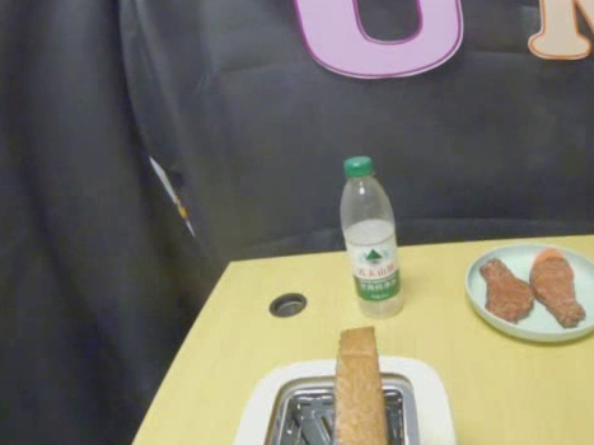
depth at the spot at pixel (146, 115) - 77 cm.
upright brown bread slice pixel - (360, 427)
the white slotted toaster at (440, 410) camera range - 18 cm.
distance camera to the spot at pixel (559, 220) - 72 cm.
